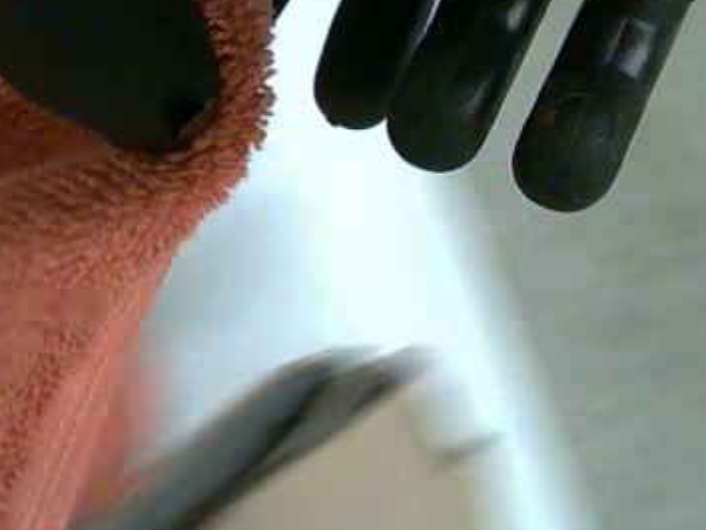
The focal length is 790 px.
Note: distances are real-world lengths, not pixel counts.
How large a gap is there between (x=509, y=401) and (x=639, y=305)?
0.148 meters

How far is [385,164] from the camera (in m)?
0.489

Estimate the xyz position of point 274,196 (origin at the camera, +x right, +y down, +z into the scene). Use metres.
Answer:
(-0.040, -0.035, 0.397)

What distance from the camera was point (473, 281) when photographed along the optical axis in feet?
1.780

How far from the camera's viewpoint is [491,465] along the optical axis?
1.649ft

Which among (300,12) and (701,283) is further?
(701,283)

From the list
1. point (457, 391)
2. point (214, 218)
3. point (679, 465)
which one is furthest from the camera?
point (679, 465)

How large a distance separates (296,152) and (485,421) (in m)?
0.214

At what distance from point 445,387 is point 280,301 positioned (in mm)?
144

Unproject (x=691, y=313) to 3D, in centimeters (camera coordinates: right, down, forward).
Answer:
(24.9, 3.5, 59.3)

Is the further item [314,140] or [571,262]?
[571,262]

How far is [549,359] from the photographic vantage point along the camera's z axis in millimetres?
609

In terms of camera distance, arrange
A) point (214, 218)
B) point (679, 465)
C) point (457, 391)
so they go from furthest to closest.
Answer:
point (679, 465), point (457, 391), point (214, 218)

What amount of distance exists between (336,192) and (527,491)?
240mm

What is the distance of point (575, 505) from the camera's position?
58.0cm

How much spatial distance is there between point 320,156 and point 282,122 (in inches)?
1.23

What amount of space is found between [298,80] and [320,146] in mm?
39

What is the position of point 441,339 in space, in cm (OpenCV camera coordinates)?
(5.4, 4.5, 49.1)

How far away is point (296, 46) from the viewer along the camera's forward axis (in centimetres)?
44.5

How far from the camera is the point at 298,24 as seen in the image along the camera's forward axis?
451mm

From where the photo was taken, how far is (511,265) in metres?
0.596

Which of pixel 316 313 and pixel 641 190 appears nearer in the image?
pixel 316 313

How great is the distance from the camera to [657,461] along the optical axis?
2.098ft
